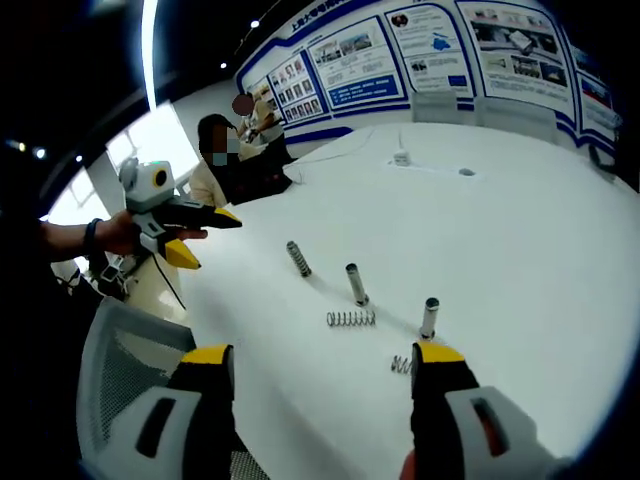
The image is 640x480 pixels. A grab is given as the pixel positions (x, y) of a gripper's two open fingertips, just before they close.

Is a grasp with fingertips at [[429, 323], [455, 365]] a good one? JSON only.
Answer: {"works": false, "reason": "finger_hits_object"}

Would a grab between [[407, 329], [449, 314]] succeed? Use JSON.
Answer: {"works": true}

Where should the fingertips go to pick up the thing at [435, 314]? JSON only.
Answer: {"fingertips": [[411, 319], [447, 324]]}

